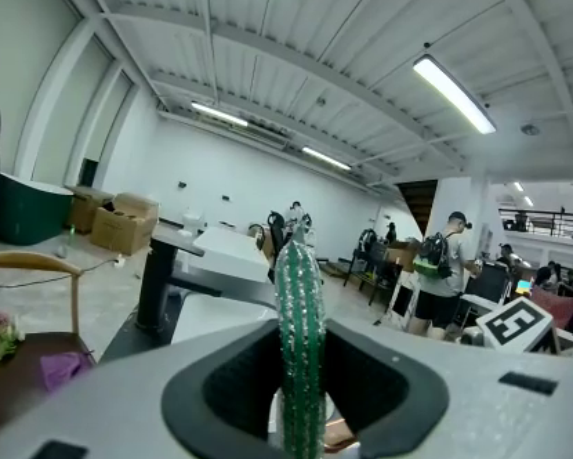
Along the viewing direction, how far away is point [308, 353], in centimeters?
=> It's roughly 8.8cm from the lens.
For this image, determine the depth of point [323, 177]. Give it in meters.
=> Its depth is about 4.852m.
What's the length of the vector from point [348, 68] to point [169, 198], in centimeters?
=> ~444.3cm
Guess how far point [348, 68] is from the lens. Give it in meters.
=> 2.014m.
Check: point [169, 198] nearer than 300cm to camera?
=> Nope.
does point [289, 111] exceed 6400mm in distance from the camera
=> Nope.
